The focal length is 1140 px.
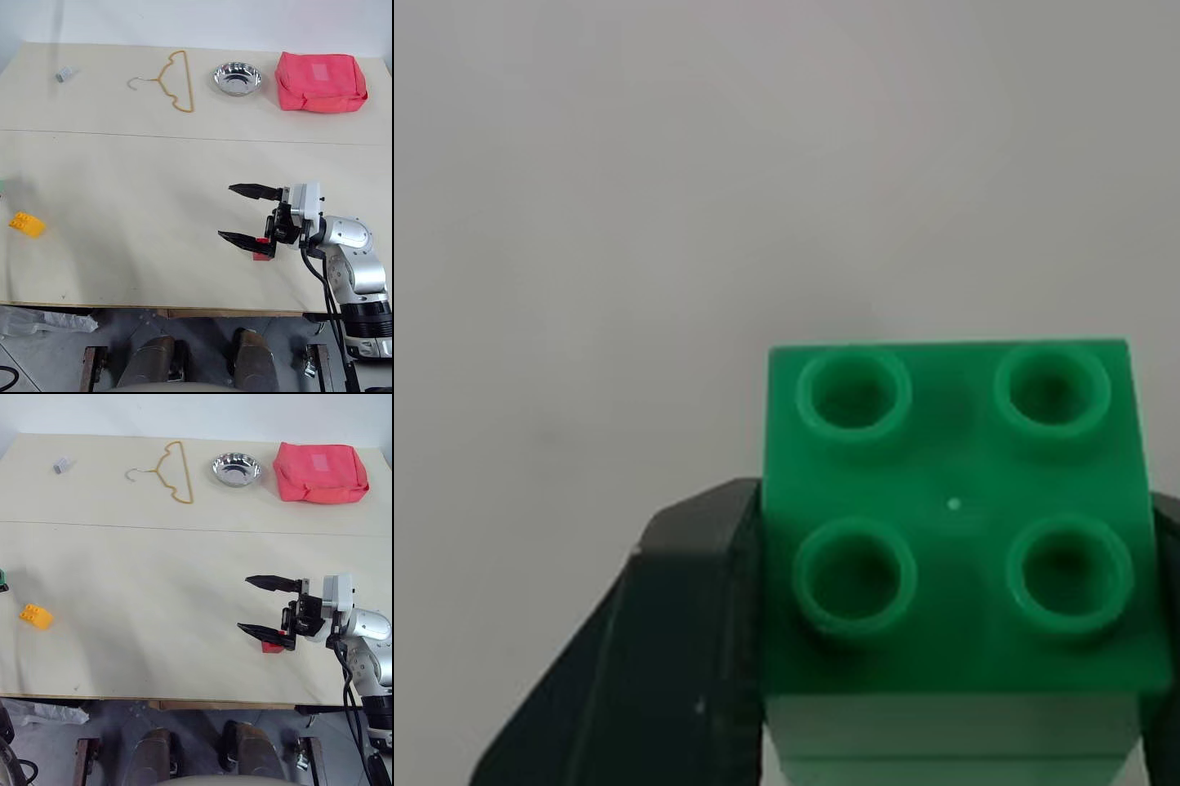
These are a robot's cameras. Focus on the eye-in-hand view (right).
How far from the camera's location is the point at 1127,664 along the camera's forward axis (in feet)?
0.27

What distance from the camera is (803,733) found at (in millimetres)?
93

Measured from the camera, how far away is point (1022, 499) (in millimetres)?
89

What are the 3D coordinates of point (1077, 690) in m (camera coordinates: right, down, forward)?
(0.022, 0.022, 0.082)

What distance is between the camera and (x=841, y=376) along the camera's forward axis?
0.10 metres

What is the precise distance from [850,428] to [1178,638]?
3.2cm

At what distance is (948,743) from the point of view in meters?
0.09

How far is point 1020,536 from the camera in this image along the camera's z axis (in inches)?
3.34

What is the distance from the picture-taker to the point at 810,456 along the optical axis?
0.309 feet

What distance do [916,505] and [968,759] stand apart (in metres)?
0.02

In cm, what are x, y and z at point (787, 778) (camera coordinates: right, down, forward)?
(0.0, 3.6, 10.4)

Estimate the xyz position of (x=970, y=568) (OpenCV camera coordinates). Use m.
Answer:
(0.014, 0.014, 0.087)

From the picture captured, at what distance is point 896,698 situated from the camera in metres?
0.09

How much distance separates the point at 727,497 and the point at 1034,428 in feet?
0.08

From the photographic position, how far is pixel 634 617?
73 millimetres

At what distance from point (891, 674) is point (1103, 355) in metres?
0.03
